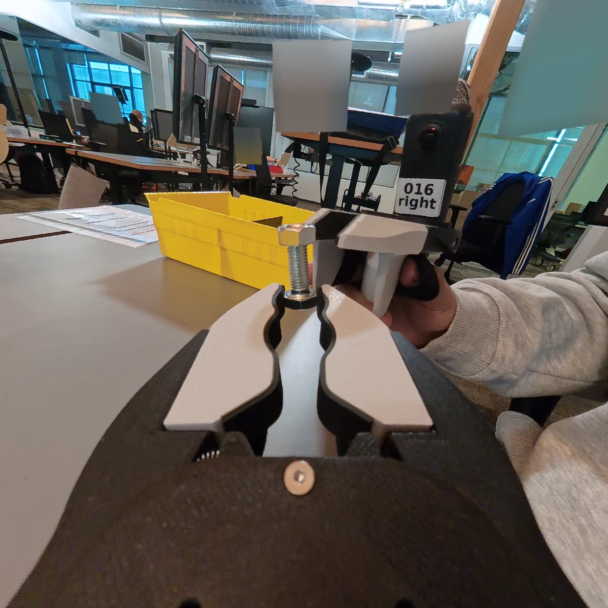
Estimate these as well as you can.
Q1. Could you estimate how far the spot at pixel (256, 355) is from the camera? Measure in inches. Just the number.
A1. 3.3

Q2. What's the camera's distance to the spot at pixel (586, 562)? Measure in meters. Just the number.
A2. 0.142

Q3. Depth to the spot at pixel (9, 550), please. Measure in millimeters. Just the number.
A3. 121

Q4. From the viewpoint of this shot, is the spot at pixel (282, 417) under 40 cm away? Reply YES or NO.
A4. YES

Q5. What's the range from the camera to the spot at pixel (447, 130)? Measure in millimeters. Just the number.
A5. 187

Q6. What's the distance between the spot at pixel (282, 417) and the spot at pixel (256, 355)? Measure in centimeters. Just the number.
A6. 14.6

